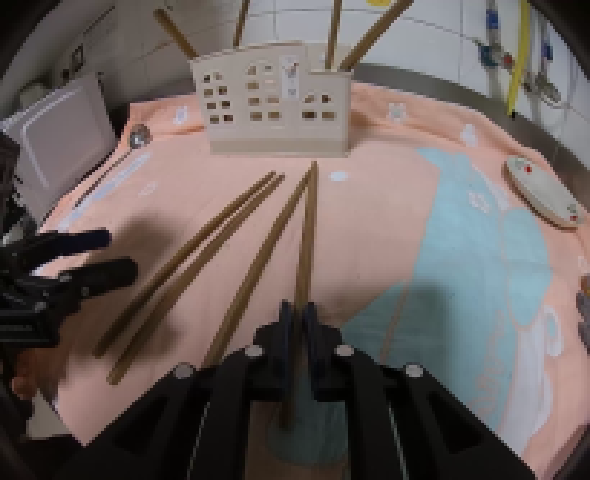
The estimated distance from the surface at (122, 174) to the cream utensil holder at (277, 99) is 300mm.
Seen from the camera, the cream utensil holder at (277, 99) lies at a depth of 208mm.
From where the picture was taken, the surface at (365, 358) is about 70mm away.
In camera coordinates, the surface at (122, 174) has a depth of 298mm.
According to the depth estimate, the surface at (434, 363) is 100mm from the camera.
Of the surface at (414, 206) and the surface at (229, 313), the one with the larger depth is the surface at (414, 206).
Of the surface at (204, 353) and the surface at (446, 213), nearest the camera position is the surface at (204, 353).
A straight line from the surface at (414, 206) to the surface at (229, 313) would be 180mm long.
